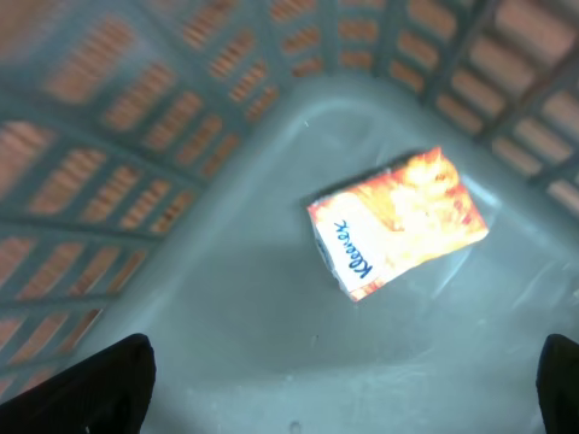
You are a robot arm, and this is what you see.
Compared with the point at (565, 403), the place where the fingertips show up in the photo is higher.
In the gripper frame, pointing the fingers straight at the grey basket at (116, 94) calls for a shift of 7.2 cm left and 5.3 cm up.
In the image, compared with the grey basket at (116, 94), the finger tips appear lower.
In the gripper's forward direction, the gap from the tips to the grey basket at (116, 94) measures 6.1 cm.
